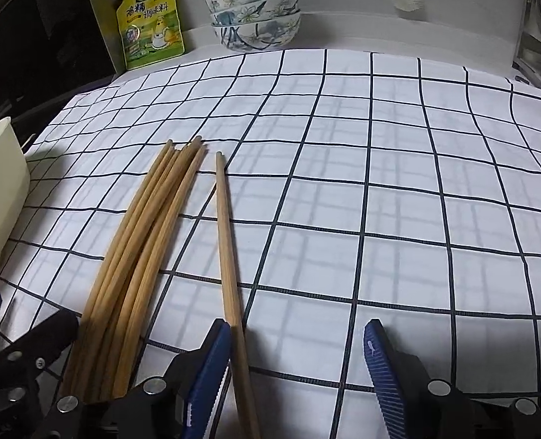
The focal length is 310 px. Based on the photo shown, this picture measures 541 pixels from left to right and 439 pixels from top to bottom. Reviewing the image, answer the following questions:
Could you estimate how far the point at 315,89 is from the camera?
26.9cm

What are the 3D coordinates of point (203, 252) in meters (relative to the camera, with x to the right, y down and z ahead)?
(-0.036, 0.017, 0.162)

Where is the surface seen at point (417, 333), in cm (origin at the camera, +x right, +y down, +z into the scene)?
(6.3, 4.8, 11.3)

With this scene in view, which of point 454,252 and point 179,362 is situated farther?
point 454,252

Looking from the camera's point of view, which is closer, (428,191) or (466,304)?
(466,304)

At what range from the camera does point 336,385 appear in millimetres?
106

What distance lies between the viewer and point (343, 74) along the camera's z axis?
0.898 ft

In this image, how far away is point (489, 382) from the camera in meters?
0.090

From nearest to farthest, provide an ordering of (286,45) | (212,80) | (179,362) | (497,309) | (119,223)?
(179,362)
(497,309)
(119,223)
(212,80)
(286,45)

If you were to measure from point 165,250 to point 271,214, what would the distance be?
63 mm

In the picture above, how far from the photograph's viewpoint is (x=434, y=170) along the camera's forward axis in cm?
17.7

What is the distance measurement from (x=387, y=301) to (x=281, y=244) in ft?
0.198

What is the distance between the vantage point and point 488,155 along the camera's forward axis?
18.1 centimetres

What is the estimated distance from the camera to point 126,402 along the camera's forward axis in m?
0.065

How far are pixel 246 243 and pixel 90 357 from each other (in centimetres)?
10.2

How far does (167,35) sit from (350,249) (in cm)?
49.2

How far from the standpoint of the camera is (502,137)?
19.5 centimetres

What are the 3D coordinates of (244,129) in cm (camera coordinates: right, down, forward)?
(-2.2, -7.3, 23.9)

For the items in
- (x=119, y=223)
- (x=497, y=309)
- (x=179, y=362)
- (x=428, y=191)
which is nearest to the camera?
(x=179, y=362)

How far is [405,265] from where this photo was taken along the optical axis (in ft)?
0.449

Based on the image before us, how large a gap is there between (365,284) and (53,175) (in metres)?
0.318

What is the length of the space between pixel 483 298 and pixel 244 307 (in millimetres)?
115

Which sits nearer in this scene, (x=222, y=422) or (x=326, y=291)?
(x=222, y=422)
